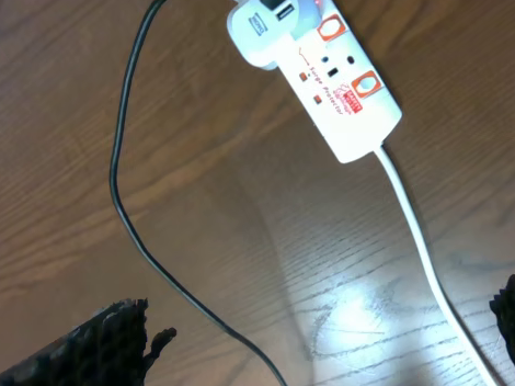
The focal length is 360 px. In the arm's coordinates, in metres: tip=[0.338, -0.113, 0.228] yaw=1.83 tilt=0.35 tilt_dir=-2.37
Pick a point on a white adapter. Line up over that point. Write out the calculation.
White adapter: at (288, 29)
Spot straight below the gripper: (356, 195)
Offset right in the image ~ -0.047 m
Offset up in the image ~ 0.129 m
Image right, in the arm's axes = (cos(yaw), sin(yaw)) = (cos(1.83), sin(1.83)) = (-0.256, 0.967)
Image up, in the arm's axes = (-sin(yaw), cos(yaw)) = (-0.967, -0.256)
Move = offset right * image right + offset up * image up = -0.047 * (-0.256, 0.967) + 0.129 * (-0.967, -0.256) = (-0.113, -0.078) m
New position = tip + move = (0.338, -0.113) + (-0.113, -0.078) = (0.225, -0.191) m
Length of the move = sqrt((-0.113)**2 + (-0.078)**2) = 0.137 m
Lined up already (within 0.02 m)? 0.137 >= 0.02, so no
